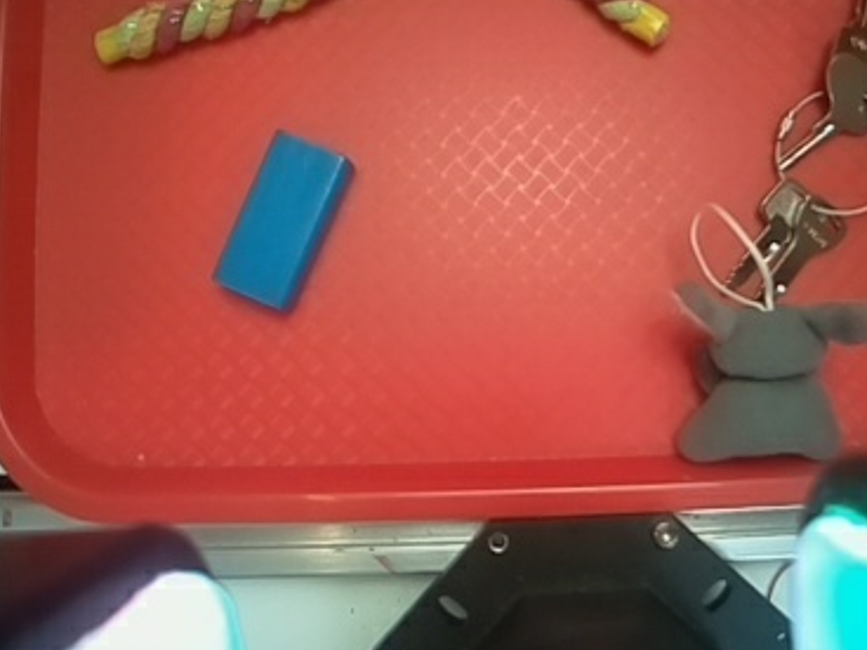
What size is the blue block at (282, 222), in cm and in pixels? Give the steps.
Real size ≈ 6.0 cm
Opposite edges: (249, 298), (317, 146)
Size in pixels = sqrt((317 - 249)^2 + (298 - 146)^2) = 167 px
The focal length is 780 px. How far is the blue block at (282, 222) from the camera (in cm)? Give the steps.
Depth = focal length * real size / size in pixels = 780 * 6.0 / 167 = 28.0 cm
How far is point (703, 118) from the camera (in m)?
0.296
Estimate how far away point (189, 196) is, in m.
0.290
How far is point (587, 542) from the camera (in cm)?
26.0
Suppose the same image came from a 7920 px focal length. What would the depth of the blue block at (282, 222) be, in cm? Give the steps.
Depth = focal length * real size / size in pixels = 7920 * 6.0 / 167 = 284.6 cm
